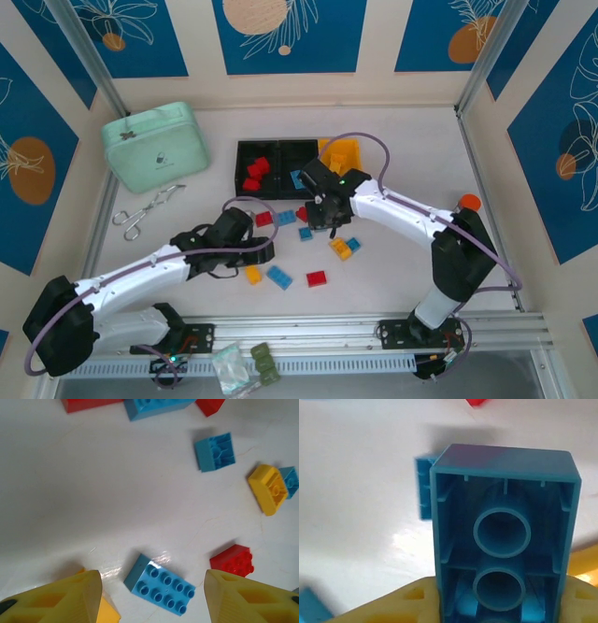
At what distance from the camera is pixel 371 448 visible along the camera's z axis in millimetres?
194

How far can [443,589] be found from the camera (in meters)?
0.085

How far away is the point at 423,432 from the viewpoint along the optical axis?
183 millimetres

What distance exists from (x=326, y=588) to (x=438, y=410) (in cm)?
13.4

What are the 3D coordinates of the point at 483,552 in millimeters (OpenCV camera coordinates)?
(9, 10, 87)

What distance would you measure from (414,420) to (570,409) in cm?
8.2

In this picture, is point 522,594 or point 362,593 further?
point 362,593

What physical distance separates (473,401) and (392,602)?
10.7 cm

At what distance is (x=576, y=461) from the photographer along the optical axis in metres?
0.166

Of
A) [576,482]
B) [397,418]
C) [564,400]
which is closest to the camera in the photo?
[576,482]

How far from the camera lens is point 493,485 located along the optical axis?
8.6 cm

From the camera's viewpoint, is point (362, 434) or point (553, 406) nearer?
point (553, 406)

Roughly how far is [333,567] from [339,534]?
0.023 meters

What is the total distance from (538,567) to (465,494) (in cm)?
2.7

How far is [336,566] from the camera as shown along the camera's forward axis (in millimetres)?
224

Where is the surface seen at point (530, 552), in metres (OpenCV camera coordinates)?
(0.021, 0.011, 0.087)

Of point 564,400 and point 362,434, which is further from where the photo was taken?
point 362,434

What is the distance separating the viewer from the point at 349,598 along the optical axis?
0.750 ft

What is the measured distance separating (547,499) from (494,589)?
27 mm

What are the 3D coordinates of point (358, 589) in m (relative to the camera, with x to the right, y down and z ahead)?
(-0.055, 0.049, 0.225)

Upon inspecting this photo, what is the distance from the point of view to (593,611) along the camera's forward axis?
0.072m

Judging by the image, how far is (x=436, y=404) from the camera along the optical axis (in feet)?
0.579

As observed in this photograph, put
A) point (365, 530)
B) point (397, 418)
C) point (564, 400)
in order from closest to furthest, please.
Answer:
1. point (564, 400)
2. point (397, 418)
3. point (365, 530)
